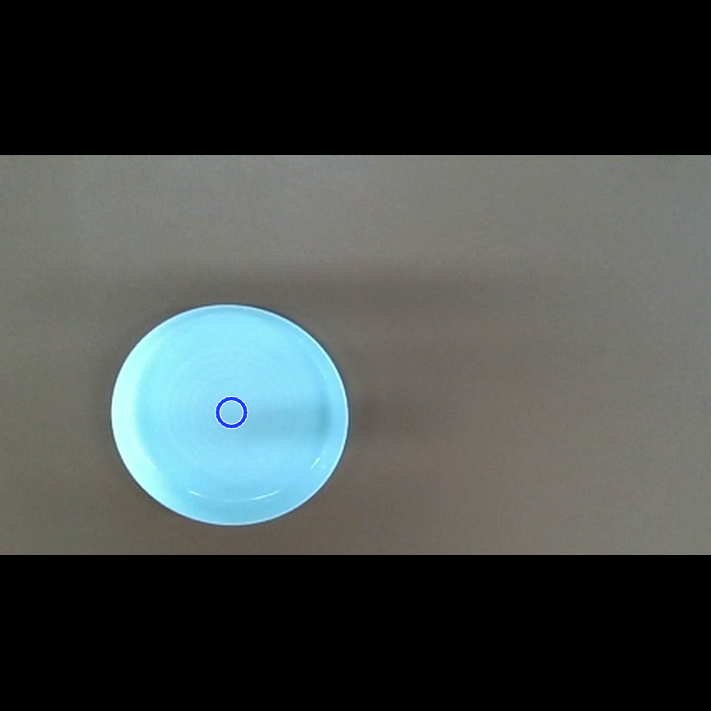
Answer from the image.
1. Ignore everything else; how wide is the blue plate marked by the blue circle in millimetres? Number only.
186
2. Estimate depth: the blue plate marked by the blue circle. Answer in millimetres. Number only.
493
